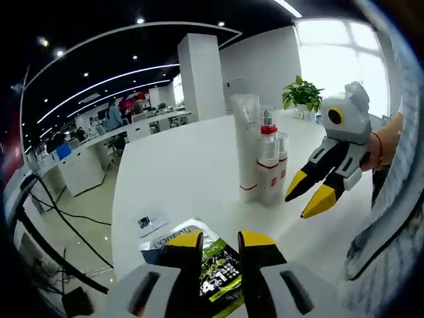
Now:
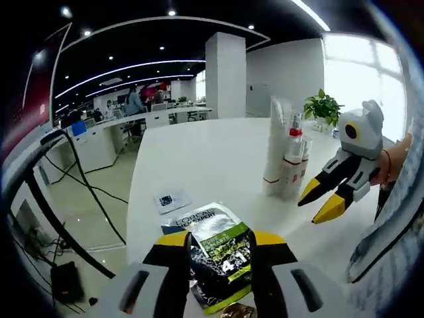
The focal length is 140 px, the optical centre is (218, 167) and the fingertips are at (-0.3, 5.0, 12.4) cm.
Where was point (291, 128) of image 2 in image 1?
[263, 126]
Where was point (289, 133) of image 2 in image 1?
[260, 132]
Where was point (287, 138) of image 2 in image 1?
[258, 139]
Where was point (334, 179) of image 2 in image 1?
[322, 169]
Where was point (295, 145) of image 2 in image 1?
[268, 147]
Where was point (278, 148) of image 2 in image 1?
[250, 152]
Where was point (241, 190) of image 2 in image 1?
[218, 201]
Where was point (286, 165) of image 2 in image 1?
[261, 169]
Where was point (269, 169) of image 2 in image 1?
[243, 175]
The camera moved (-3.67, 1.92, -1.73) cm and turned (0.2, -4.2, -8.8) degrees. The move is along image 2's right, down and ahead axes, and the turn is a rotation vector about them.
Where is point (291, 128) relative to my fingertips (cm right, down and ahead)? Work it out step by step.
In image 1: (263, 126)
Lens distortion: too large to triangulate
Depth ≈ 23.3 cm
Right of the camera ≈ 14.0 cm
Down from the camera ≈ -7.5 cm
From the fingertips = (right, down, depth) − fingertips = (14.0, -7.5, 23.3) − (-0.3, 5.0, 12.4) = (14.3, -12.5, 10.9) cm
Would closing now pinch that exact spot? no
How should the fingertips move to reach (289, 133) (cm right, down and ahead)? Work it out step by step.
In image 1: (260, 132)
Lens distortion: too large to triangulate
Depth ≈ 22.3 cm
Right of the camera ≈ 12.7 cm
Down from the camera ≈ -6.1 cm
From the fingertips = (right, down, depth) − fingertips = (12.7, -6.1, 22.3) − (-0.3, 5.0, 12.4) = (13.0, -11.1, 9.9) cm
Would closing now pinch that exact spot? no
